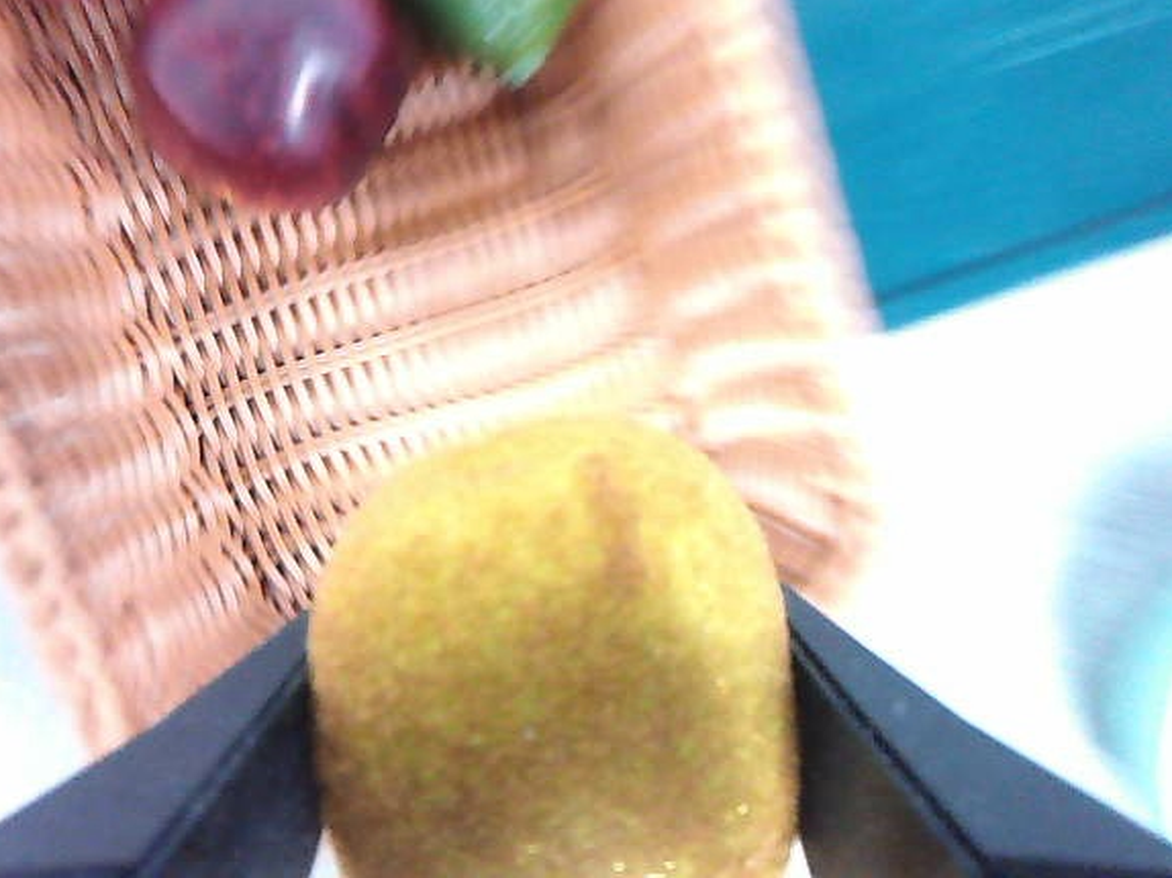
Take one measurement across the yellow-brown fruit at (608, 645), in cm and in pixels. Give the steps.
Physical size ≈ 4.9 cm
Edges: (309, 645), (787, 645)
Size in pixels = 787 − 309 = 478 px
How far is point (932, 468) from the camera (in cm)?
29.0
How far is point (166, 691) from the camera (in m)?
0.22
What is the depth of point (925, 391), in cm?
28.8
